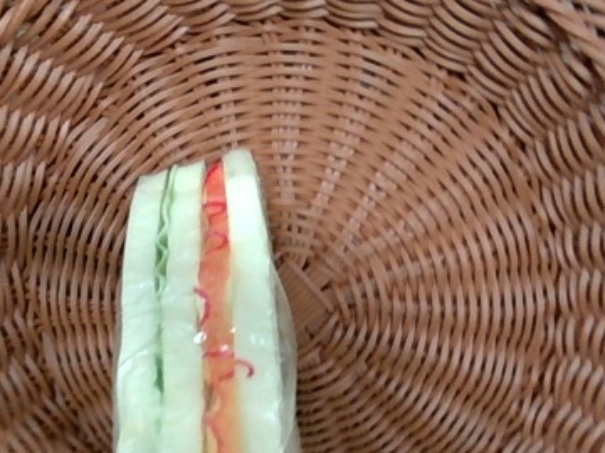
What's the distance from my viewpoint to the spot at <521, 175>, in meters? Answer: 0.260
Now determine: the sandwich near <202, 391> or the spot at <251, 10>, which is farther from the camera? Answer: spot at <251, 10>
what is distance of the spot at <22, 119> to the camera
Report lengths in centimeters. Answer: 24.3
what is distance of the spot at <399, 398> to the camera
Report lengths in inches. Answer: 10.5
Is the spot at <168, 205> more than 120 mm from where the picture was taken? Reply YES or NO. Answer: YES.
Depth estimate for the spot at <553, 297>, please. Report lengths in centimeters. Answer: 26.3
